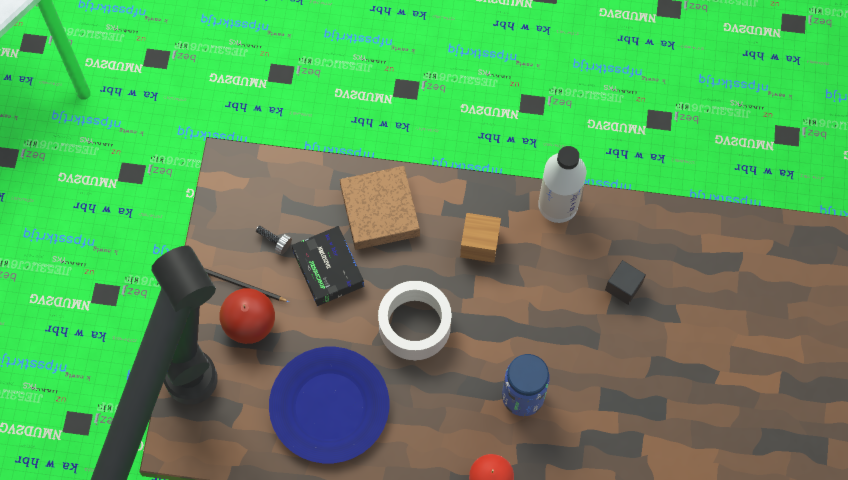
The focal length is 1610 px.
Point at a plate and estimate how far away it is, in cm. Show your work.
Location: (329, 405)
Edge pixels: (269, 405), (388, 405)
Size in pixels = 388 − 269 = 119 px
Physical size ≈ 16.5 cm
Distance from the camera = focal length × physical size ÷ size in pixels = 1610 × 16.5 ÷ 119 = 223.2 cm
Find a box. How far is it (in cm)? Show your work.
Location: (379, 207)
Edge pixels: (372, 172), (387, 242)
Size in pixels = √((387 − 372)² + (242 − 172)²) = 72 px
Physical size ≈ 10.8 cm
Distance from the camera = focal length × physical size ÷ size in pixels = 1610 × 10.8 ÷ 72 = 241.5 cm
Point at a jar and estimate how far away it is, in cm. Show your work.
Location: (525, 385)
Edge pixels: (504, 380), (546, 389)
Size in pixels = √((546 − 504)² + (389 − 380)²) = 43 px
Physical size ≈ 5.7 cm
Distance from the camera = focal length × physical size ÷ size in pixels = 1610 × 5.7 ÷ 43 = 213.4 cm
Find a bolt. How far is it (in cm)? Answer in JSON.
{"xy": [279, 241], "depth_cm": 230.9}
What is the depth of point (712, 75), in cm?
341.8
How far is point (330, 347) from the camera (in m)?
2.267
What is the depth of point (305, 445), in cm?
221.9
